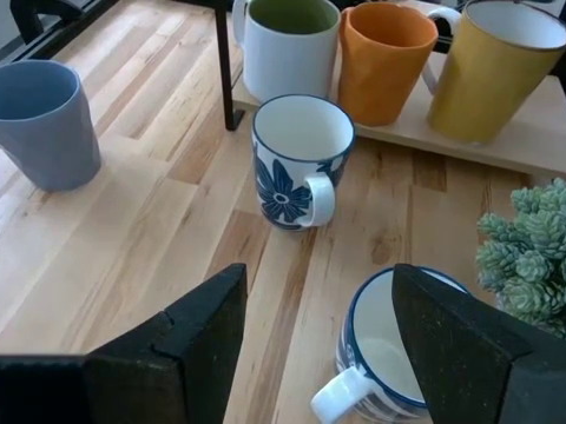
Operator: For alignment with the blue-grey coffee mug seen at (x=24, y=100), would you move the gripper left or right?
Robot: left
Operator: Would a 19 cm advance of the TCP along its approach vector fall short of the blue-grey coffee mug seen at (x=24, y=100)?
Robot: yep
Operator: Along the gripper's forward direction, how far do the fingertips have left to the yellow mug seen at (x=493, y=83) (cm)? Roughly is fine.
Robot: 27 cm
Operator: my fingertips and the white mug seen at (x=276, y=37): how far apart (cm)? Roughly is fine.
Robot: 31 cm
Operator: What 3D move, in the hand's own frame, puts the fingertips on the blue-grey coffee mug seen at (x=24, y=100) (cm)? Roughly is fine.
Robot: 26 cm to the left; 4 cm up; 28 cm forward
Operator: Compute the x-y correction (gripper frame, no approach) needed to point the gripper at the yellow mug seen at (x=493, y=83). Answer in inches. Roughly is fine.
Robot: 7 in to the right; 2 in up
